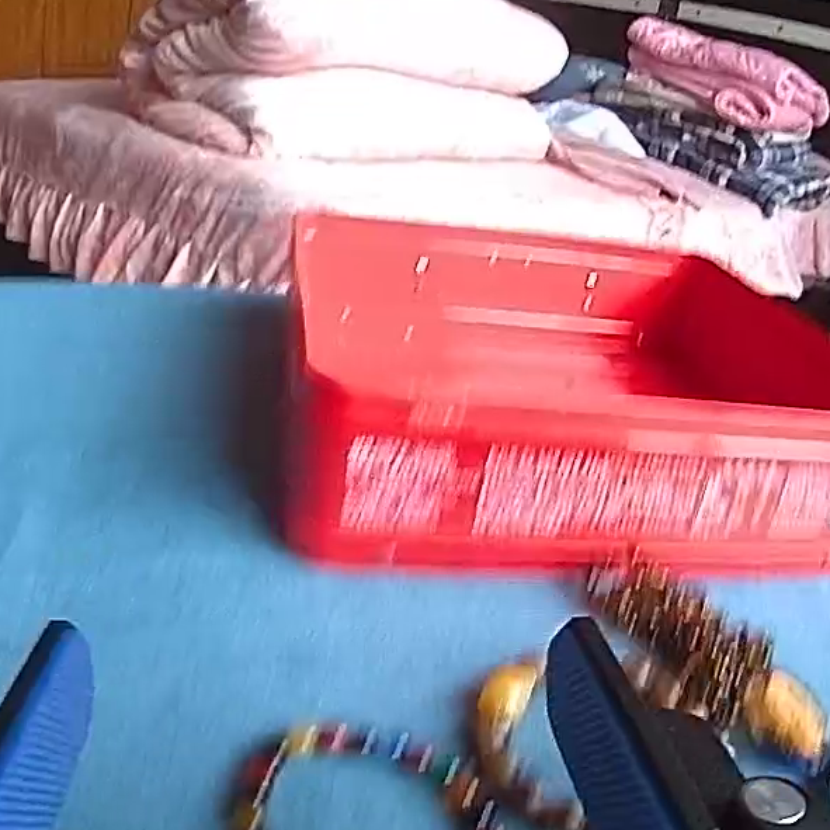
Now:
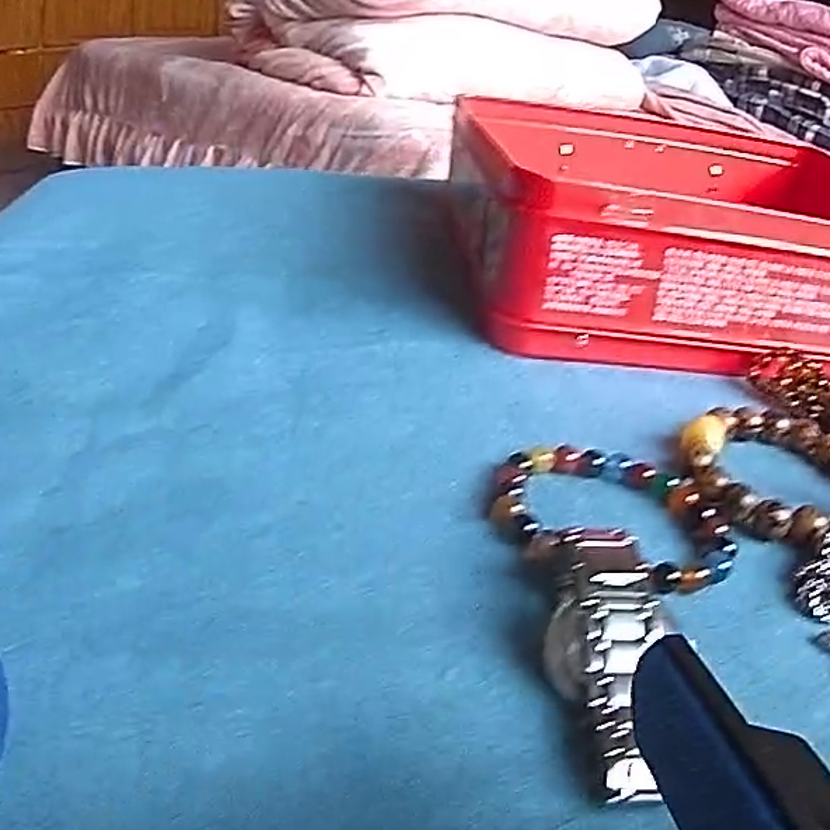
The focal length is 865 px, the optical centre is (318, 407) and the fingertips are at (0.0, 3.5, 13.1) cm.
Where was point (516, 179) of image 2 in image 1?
[312, 379]
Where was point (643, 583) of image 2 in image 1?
out of view
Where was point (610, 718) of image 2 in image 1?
out of view
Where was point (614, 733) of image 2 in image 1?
out of view
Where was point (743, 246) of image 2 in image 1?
[579, 441]
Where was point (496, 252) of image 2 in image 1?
[299, 446]
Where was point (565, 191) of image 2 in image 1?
[362, 398]
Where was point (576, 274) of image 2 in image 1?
[380, 483]
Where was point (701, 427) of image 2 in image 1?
[501, 688]
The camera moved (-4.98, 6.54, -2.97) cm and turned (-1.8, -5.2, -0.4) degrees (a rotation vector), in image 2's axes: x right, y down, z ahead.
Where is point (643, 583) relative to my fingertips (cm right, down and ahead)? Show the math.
In image 1: out of view, so can't triangulate
Estimated depth ~ 17.4 cm
Right of the camera ~ 7.0 cm
Down from the camera ~ 3.8 cm
From the fingertips = (right, down, depth) - fingertips = (7.0, 3.8, 17.4) - (0.0, 3.5, 13.1) = (7.0, 0.3, 4.3) cm
Between the fingers? no
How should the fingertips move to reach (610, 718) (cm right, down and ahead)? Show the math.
In image 1: out of view, so can't triangulate
Estimated depth ~ 15.2 cm
Right of the camera ~ 5.6 cm
Down from the camera ~ 6.0 cm
From the fingertips = (right, down, depth) - fingertips = (5.6, 6.0, 15.2) - (0.0, 3.5, 13.1) = (5.6, 2.5, 2.1) cm
Between the fingers? no
